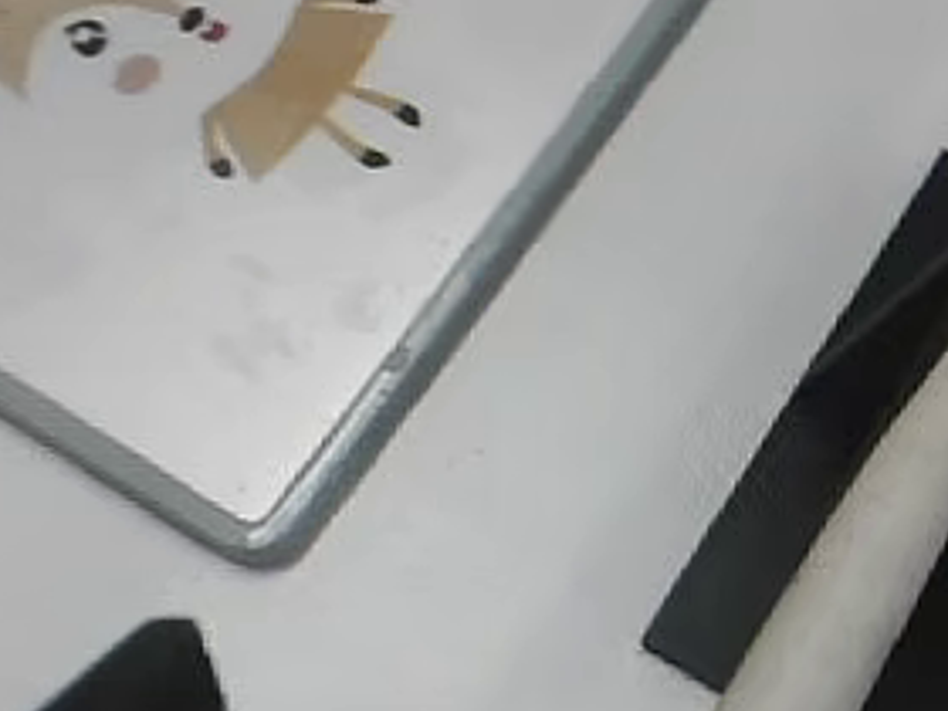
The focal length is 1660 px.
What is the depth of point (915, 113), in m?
0.450
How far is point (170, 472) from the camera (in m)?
0.397
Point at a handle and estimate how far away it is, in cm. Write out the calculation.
Position in the image: (851, 631)
Opposite edges: (772, 610), (881, 671)
Apparent span = √((881 − 772)² + (671 − 610)²) = 125 px
True span ≈ 1.9 cm
Distance from the camera = focal length × true span ÷ apparent span = 1660 × 1.9 ÷ 125 = 25.2 cm
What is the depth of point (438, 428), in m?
0.412
